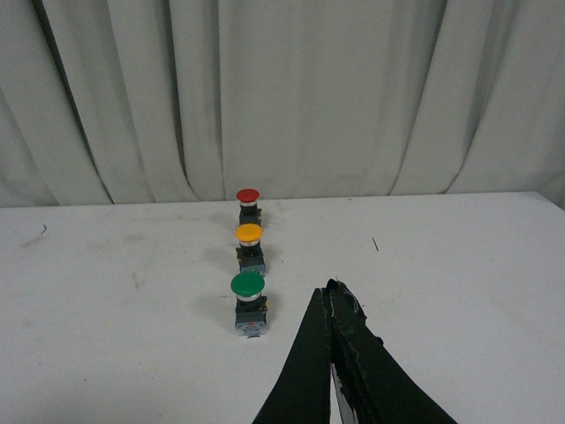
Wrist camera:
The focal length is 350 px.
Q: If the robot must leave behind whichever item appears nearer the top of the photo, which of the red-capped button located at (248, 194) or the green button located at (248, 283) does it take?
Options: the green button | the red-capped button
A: the green button
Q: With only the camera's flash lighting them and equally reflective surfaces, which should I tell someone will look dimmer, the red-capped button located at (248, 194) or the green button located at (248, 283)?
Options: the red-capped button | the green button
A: the red-capped button
